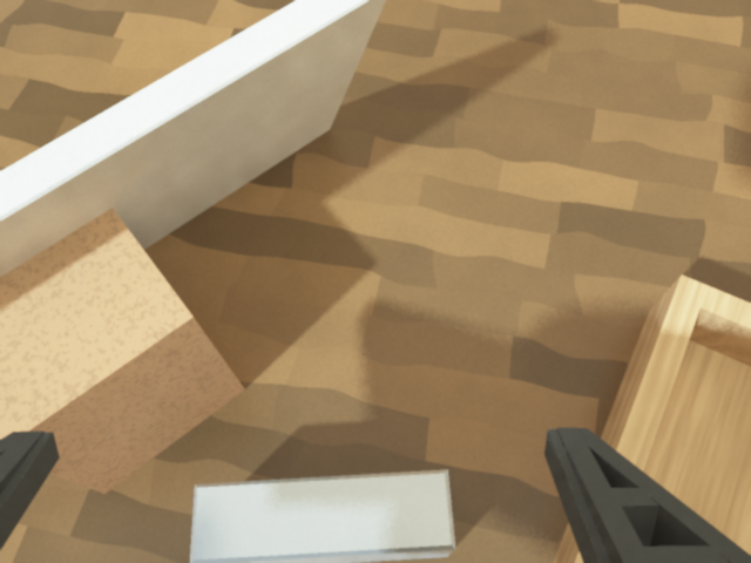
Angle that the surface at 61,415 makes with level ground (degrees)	89
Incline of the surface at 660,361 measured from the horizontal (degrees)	0
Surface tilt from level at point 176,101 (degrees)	23
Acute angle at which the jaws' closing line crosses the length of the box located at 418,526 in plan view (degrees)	3
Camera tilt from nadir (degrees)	26
